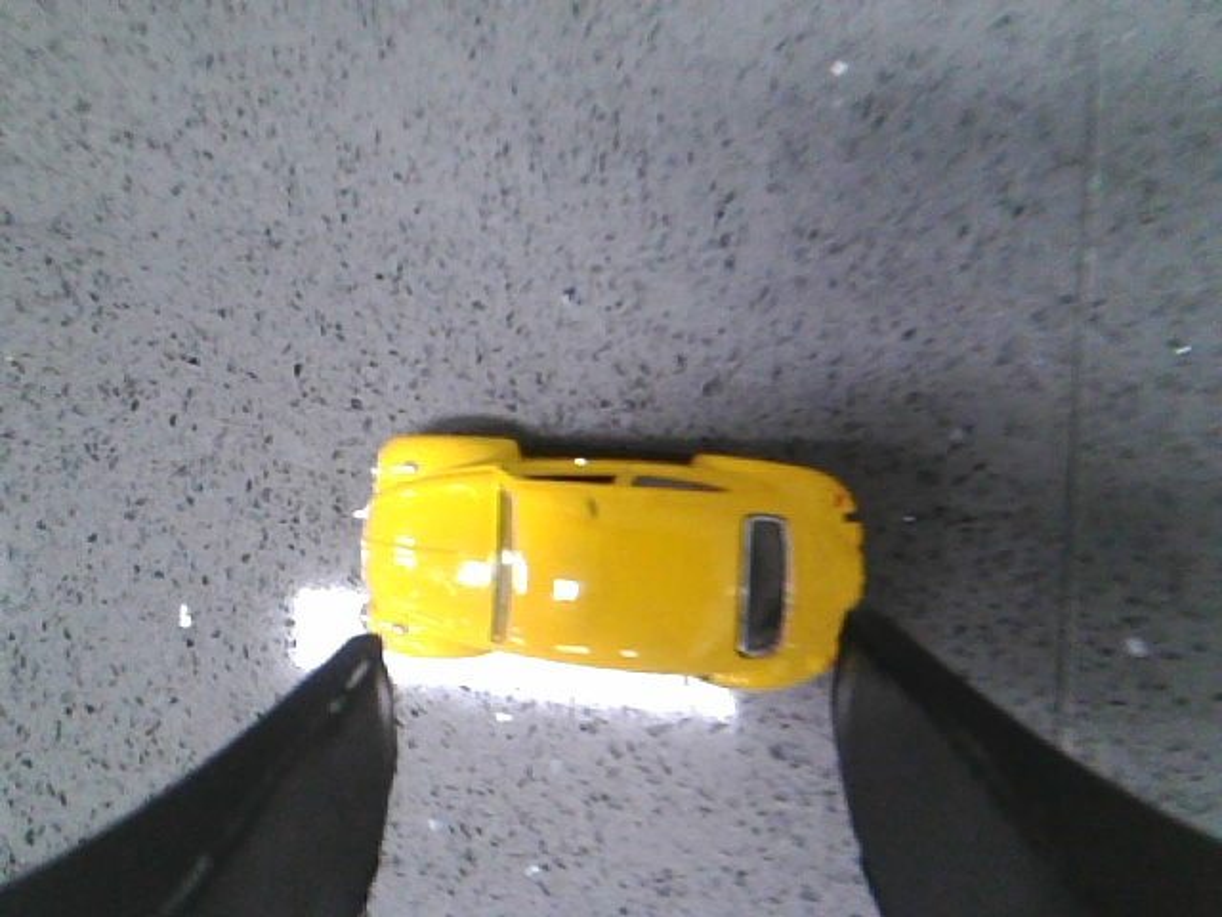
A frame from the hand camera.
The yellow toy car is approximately 4 centimeters in width.
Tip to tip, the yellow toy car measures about 10 centimeters.
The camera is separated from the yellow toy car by 17 centimeters.
